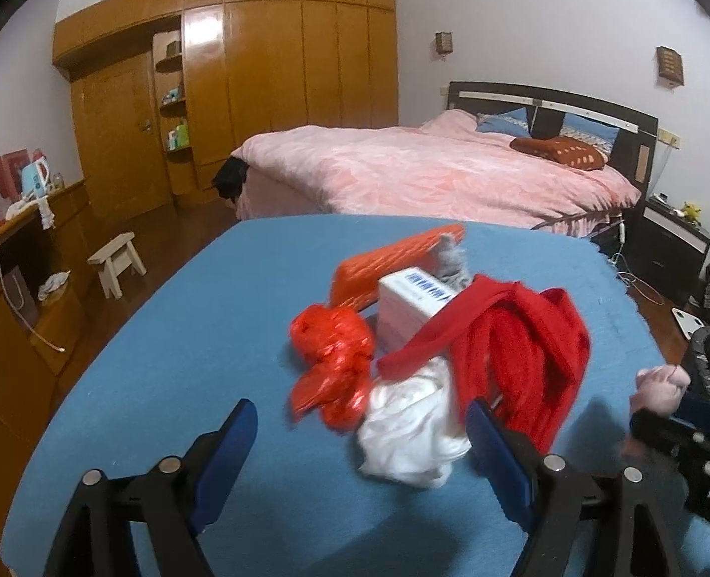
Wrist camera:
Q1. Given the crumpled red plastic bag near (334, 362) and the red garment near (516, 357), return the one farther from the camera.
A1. The crumpled red plastic bag.

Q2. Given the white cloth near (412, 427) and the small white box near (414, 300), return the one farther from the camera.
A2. The small white box.

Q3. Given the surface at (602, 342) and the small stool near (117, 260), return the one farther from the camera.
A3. The small stool near (117, 260).

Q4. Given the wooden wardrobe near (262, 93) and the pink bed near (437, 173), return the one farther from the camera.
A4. The wooden wardrobe.

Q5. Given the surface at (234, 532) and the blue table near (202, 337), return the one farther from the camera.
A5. The blue table near (202, 337).

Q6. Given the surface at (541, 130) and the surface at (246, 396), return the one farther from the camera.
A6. The surface at (541, 130).

